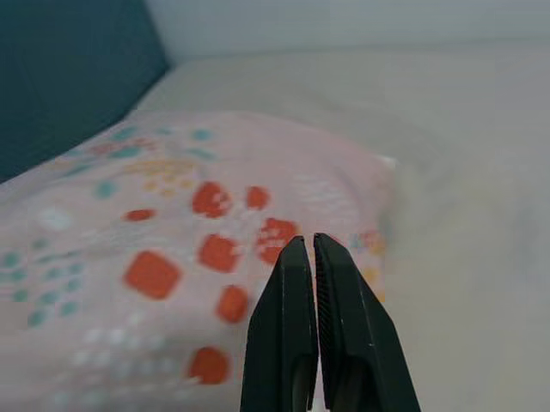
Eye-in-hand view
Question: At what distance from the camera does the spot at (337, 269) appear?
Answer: 8.6 cm.

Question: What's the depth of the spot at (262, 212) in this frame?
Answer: 26.7 cm.

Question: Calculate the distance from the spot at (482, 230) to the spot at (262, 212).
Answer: 29.1 cm.

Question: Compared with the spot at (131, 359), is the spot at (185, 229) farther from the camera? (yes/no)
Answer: Yes.

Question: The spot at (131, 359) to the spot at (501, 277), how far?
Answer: 35.9 cm.

